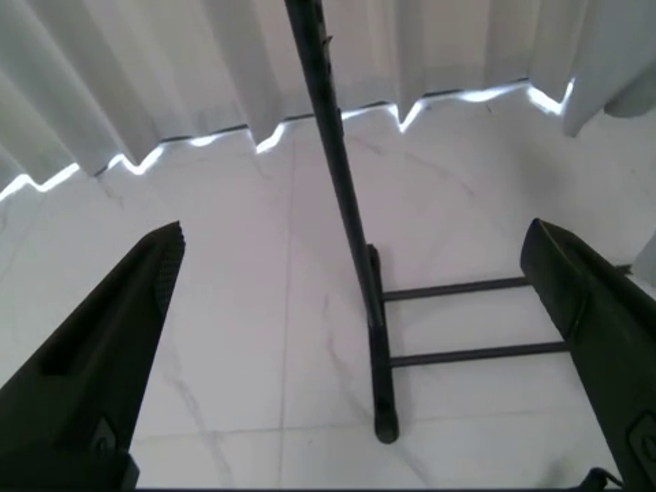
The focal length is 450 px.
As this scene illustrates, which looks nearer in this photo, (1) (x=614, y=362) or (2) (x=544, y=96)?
(1) (x=614, y=362)

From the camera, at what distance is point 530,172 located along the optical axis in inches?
42.43

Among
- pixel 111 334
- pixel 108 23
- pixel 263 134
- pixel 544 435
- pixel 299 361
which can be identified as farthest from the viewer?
pixel 263 134

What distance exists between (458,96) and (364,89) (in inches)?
10.80

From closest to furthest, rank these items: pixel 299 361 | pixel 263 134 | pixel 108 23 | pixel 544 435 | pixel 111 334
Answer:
pixel 111 334, pixel 544 435, pixel 299 361, pixel 108 23, pixel 263 134

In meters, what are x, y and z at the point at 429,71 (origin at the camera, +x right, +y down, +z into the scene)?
(0.283, -0.487, 1.246)

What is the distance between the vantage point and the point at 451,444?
2.443 ft

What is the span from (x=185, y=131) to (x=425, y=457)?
3.694 ft

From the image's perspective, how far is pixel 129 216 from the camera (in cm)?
123.6

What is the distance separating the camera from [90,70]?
1.15m

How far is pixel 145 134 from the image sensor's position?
1.34 m

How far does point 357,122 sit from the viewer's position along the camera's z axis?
1.31 m

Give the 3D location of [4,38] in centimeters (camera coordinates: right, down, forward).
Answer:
(-80.2, -51.5, 107.0)

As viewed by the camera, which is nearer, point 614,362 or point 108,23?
point 614,362

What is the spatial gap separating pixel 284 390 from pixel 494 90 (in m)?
1.00

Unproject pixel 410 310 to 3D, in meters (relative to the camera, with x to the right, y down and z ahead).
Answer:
(0.167, 0.133, 0.909)

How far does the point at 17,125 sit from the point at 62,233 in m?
0.35

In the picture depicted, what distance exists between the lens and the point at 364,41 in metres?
1.17

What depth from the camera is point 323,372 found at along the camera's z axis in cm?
86.1

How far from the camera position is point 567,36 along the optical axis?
1.11 metres

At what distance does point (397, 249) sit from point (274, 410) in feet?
1.43

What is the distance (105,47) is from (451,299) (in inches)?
42.58
